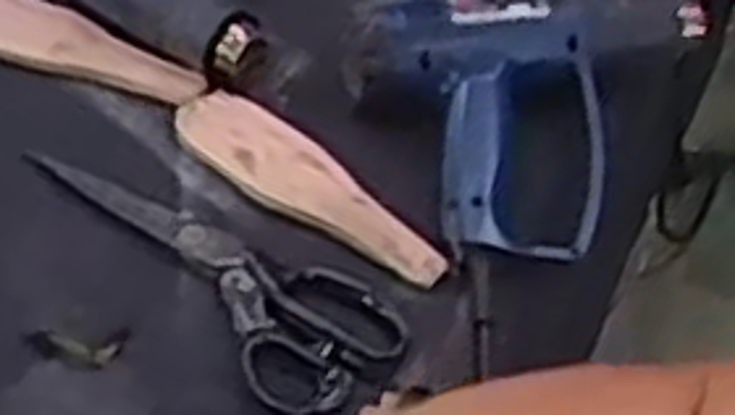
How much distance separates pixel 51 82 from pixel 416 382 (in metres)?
0.34

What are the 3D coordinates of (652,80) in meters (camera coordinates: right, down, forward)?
(0.180, -0.080, 0.985)

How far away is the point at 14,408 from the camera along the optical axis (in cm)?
85.6

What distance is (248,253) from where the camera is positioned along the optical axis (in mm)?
910

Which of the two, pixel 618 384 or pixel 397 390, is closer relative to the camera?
pixel 618 384

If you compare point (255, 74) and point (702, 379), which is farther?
point (255, 74)

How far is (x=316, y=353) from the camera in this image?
85.8cm

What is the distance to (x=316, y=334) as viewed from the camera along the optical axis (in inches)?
34.10

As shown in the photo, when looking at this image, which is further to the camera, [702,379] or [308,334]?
[308,334]

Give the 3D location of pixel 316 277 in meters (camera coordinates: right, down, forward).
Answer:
(-0.030, 0.040, 0.895)

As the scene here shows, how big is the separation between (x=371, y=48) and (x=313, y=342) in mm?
206

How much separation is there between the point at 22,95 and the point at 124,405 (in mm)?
270

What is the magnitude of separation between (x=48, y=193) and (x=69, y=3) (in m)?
0.17

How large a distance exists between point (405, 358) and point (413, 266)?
6.9 cm

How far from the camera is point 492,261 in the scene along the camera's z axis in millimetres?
897

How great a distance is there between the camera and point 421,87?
96.9cm

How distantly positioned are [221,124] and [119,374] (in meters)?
0.20

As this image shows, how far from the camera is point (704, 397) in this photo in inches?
16.91

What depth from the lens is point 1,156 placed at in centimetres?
97.4

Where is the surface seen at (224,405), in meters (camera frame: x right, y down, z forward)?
(-0.078, 0.108, 0.844)

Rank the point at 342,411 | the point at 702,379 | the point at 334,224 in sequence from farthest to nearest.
the point at 334,224 > the point at 342,411 > the point at 702,379

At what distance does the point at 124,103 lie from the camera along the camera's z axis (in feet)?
3.35

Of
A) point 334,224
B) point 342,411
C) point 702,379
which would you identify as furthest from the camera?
point 334,224
